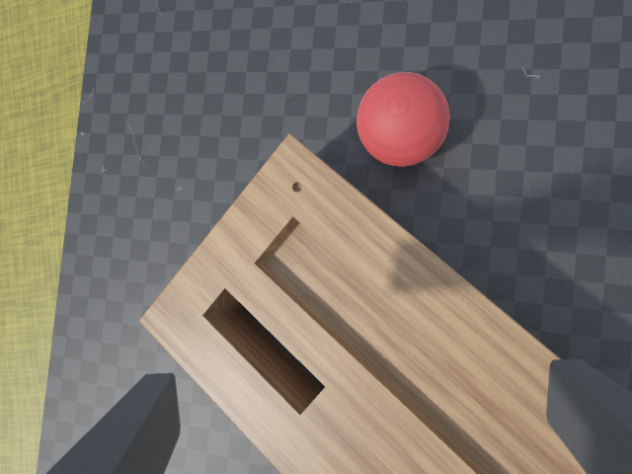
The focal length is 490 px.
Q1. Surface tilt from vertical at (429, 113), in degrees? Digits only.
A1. 52

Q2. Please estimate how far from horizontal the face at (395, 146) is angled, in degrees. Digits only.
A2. 49

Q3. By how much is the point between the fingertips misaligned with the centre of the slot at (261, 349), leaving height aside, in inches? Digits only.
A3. 2

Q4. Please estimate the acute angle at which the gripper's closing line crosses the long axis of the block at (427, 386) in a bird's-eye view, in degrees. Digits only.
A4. 43

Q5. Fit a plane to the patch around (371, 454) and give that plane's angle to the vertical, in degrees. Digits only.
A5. 90

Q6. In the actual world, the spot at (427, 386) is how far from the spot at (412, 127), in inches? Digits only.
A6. 4

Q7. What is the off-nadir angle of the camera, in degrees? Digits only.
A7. 16

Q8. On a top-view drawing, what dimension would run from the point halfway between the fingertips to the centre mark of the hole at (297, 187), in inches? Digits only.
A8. 3

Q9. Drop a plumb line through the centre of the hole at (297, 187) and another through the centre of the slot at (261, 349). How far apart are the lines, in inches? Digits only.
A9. 3

